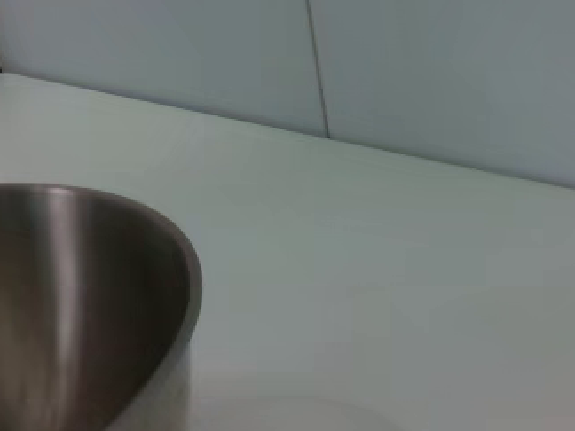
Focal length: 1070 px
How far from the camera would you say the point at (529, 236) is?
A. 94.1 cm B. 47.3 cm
B. 47.3 cm

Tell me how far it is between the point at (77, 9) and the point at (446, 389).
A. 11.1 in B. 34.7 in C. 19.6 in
C. 19.6 in

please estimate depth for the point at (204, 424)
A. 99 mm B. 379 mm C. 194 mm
B. 379 mm

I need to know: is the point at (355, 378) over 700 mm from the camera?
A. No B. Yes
A. No

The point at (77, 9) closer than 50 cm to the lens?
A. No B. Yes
A. No

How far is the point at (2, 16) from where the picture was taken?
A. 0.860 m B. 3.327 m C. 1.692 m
A. 0.860 m

